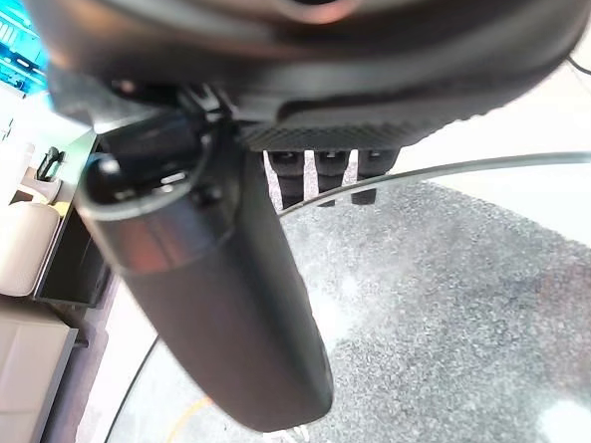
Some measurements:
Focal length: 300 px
Check: the spot at (167, 419) nearer than 500 millimeters to camera?
No.
how far away is the spot at (503, 221) from the camera in this shot
A rough figure will do.
About 439 millimeters.
Compute the depth difference, the spot at (441, 350) minus the spot at (151, 108). A rough figure will do.
About 371 millimeters.
Distance from camera: which is greater, the spot at (206, 236) or the spot at (389, 337)?
The spot at (389, 337).
